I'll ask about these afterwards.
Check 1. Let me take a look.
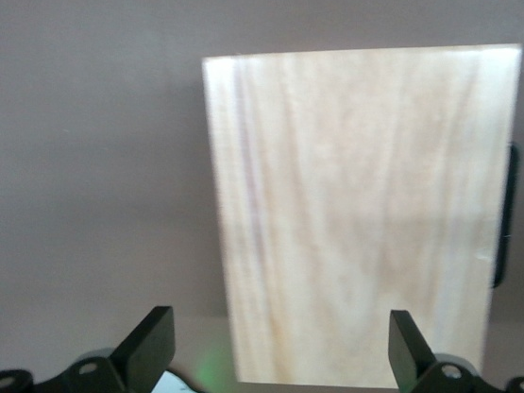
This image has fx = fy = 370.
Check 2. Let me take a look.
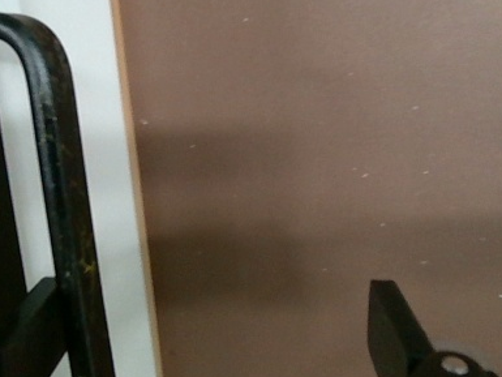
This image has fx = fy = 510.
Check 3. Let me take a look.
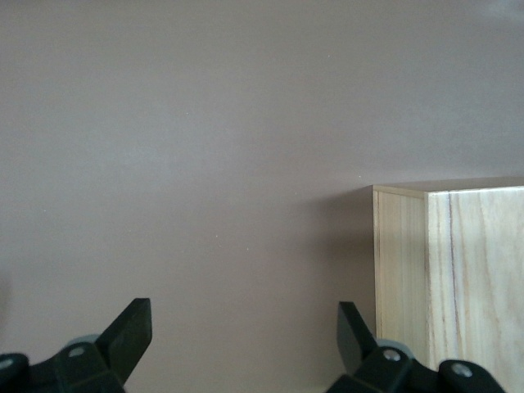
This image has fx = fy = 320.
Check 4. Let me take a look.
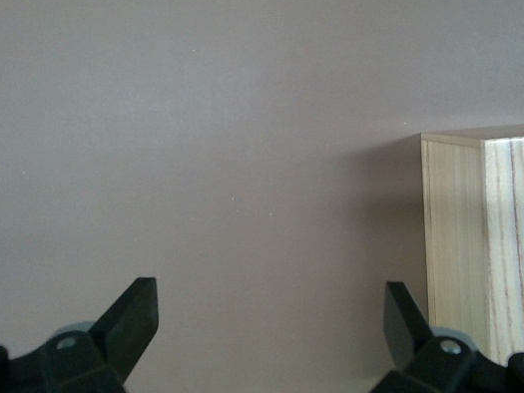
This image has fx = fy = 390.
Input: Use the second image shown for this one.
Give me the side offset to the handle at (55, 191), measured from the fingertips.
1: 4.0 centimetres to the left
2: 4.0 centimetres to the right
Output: 1
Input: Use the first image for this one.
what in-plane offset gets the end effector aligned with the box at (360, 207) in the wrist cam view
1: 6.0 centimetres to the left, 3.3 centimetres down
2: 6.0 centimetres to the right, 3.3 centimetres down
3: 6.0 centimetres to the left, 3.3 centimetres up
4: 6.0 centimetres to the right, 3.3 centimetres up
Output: 4
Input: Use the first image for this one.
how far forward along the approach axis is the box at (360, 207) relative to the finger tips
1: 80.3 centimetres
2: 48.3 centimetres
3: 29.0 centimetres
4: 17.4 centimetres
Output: 4
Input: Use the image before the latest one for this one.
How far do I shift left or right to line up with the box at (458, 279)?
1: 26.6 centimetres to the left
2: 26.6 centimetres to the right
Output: 2
